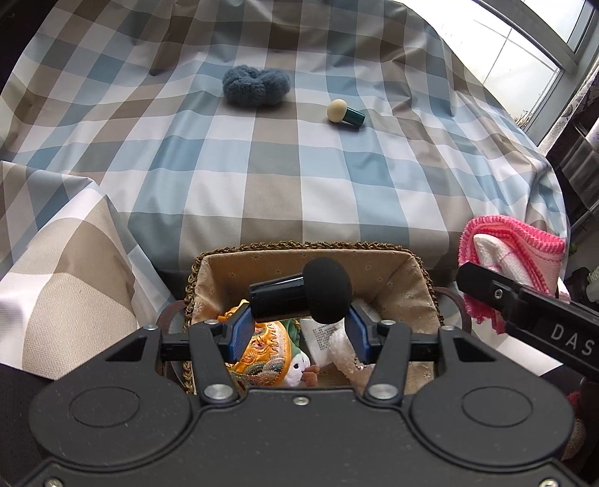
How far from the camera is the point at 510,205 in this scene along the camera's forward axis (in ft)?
1.27

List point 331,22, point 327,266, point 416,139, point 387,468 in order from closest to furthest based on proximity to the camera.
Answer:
point 387,468 < point 327,266 < point 416,139 < point 331,22

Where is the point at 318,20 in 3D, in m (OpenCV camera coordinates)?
(0.036, -0.484, 0.462)

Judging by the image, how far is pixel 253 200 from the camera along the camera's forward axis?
0.29m

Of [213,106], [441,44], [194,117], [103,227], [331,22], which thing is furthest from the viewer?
[441,44]

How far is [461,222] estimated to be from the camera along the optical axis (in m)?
0.34

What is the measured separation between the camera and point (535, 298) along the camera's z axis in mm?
85

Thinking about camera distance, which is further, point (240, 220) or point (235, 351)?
point (240, 220)

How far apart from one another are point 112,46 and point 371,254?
0.63 m

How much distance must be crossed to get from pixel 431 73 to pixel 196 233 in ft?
2.04

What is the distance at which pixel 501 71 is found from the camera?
1.96 meters

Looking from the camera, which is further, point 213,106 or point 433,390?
point 213,106

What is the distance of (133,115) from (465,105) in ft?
2.32

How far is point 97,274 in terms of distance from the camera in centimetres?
14.1

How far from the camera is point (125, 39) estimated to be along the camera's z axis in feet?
1.25

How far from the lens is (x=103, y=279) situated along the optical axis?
14.2 cm

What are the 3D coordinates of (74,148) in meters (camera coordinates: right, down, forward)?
(-0.333, -0.140, 0.292)

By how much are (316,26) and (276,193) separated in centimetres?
44.8

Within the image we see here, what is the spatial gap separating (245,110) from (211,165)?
0.14 metres

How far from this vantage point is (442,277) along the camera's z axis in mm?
351

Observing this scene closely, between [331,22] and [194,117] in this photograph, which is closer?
[194,117]

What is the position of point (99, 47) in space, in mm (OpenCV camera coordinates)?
(-414, -403, 348)

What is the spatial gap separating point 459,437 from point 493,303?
0.10 m
